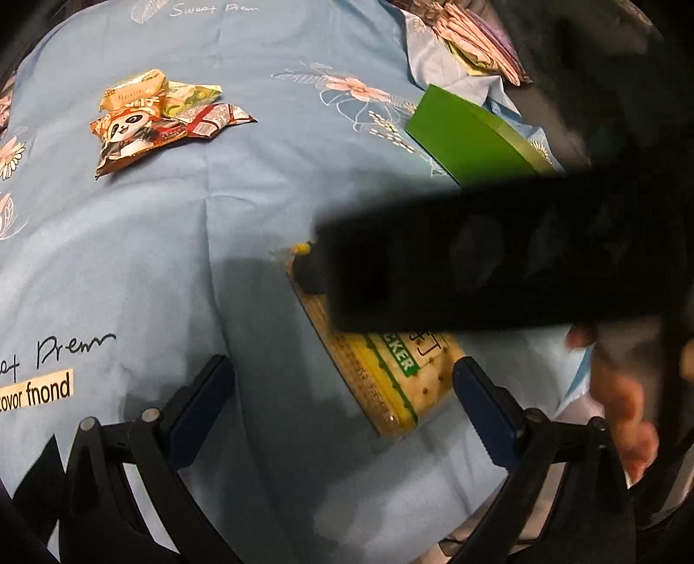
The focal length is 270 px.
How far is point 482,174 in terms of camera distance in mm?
215

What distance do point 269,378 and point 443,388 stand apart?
7.8cm

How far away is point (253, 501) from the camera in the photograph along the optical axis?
0.075m

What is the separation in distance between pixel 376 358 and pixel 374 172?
160 millimetres

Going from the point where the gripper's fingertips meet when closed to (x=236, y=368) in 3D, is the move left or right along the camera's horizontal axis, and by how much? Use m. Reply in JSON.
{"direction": "left", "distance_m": 0.047}

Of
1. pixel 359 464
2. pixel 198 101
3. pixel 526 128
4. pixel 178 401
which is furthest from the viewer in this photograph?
pixel 526 128

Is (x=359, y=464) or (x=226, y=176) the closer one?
(x=359, y=464)

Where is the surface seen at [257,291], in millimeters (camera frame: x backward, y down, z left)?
(-125, 4, 44)

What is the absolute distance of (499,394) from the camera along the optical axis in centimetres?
7.7

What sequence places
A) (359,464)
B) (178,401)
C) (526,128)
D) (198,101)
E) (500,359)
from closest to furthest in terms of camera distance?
(178,401) → (359,464) → (500,359) → (198,101) → (526,128)

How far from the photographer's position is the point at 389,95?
0.354m

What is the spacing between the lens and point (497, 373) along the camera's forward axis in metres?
0.141

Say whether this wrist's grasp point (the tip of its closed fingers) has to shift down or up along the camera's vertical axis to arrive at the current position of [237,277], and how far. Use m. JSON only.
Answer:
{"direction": "up", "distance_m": 0.038}

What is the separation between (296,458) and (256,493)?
0.024 m

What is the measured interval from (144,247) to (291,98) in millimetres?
246

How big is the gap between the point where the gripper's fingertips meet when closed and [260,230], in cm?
8.3

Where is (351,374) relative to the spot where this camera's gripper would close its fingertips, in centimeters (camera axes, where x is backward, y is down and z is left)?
(2.1, 0.4, -0.2)

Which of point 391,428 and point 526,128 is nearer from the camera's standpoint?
point 391,428

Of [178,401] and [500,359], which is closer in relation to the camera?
[178,401]

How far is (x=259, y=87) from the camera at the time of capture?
0.830ft

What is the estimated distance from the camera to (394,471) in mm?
98

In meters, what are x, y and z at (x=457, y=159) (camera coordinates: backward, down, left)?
(-0.234, -0.128, -0.112)

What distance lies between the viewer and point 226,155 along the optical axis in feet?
0.560

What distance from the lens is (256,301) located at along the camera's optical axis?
0.122 meters

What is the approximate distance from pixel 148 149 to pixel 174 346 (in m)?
0.147

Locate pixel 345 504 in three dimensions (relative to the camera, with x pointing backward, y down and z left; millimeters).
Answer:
(-85, 94, 1)

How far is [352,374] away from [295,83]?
0.366 meters
